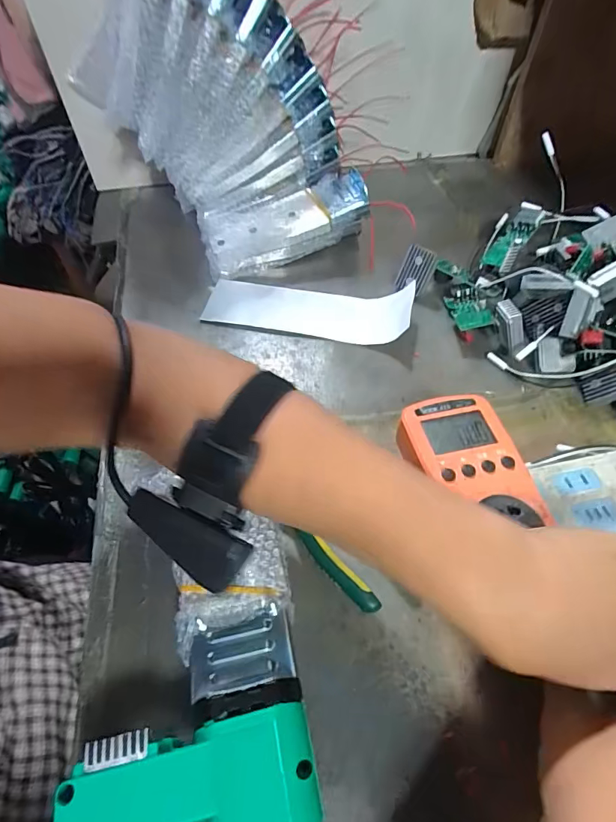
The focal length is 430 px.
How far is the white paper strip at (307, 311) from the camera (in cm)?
44.0
